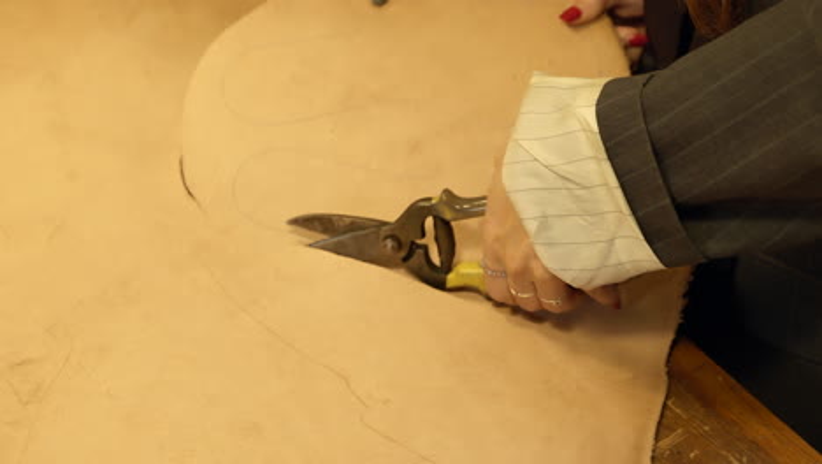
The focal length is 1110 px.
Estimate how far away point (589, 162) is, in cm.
66.1
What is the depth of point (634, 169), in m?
0.649
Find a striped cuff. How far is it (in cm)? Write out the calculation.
Position in the image: (571, 187)
Edge pixels: (534, 74), (605, 283)
Apparent size = √((605 - 534)² + (283 - 74)²) = 221 px
True size ≈ 13.4 cm
Depth = focal length · true size / apparent size = 1110 · 13.4 / 221 = 67.3 cm
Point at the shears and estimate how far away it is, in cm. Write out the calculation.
Position in the image: (406, 239)
Edge pixels: (288, 222), (480, 264)
Apparent size = √((480 - 288)² + (264 - 222)²) = 197 px
True size ≈ 14.5 cm
Depth = focal length · true size / apparent size = 1110 · 14.5 / 197 = 81.7 cm
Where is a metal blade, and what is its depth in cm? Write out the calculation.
Position in the image: (334, 224)
Edge pixels: (288, 222), (387, 224)
Apparent size = √((387 - 288)² + (224 - 222)²) = 99 px
True size ≈ 7.6 cm
Depth = focal length · true size / apparent size = 1110 · 7.6 / 99 = 85.2 cm
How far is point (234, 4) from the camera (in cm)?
111.5
